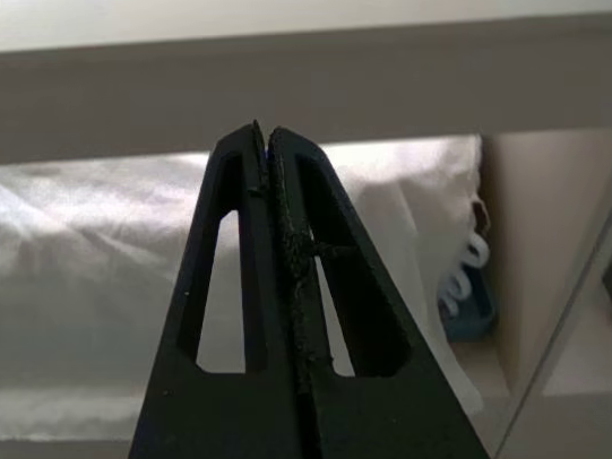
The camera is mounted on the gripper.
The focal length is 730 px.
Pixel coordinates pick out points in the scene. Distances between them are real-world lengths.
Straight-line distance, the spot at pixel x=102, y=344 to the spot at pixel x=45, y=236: 13.7cm.
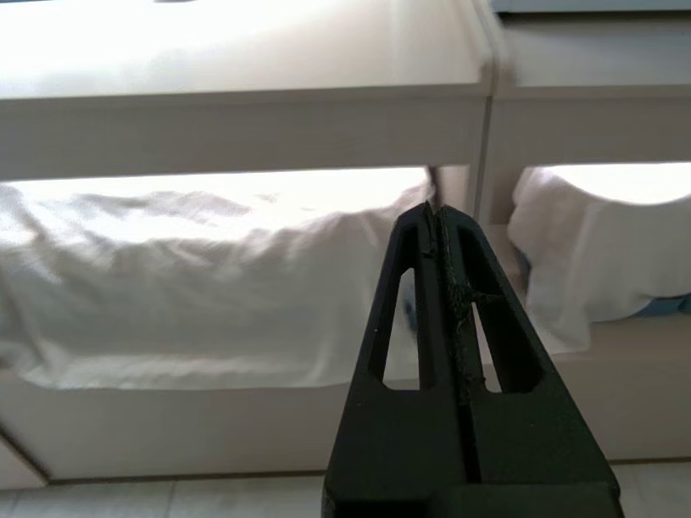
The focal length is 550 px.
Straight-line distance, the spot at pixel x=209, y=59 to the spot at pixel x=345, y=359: 48.8cm.
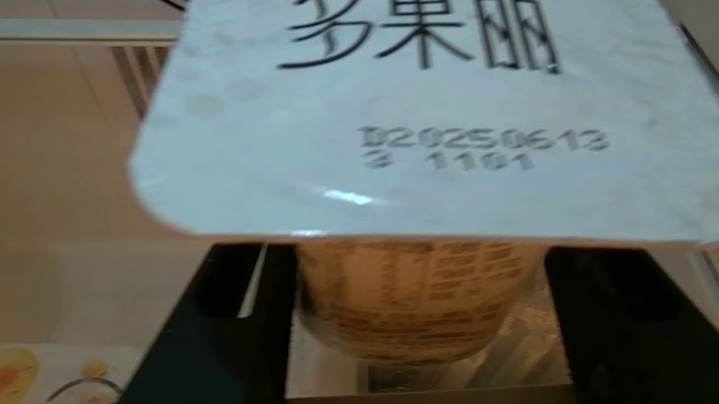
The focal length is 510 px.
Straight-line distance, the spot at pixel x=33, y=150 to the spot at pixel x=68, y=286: 9.1cm.
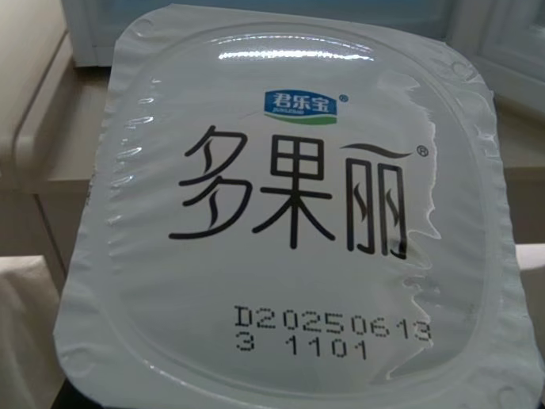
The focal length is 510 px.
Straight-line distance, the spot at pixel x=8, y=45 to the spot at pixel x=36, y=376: 44.3cm.
